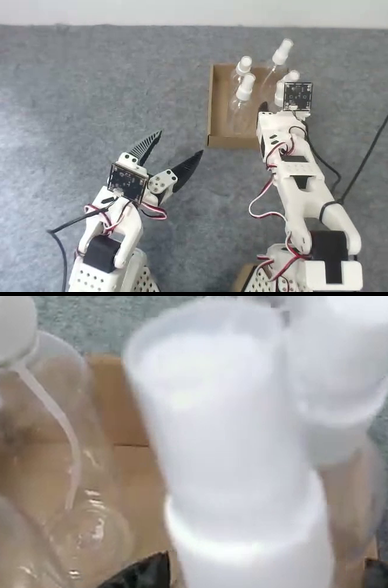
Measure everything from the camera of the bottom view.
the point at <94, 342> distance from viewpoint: 30.1 cm
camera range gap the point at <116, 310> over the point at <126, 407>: 8.2 cm
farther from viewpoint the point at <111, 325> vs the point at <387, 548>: the point at <111, 325>
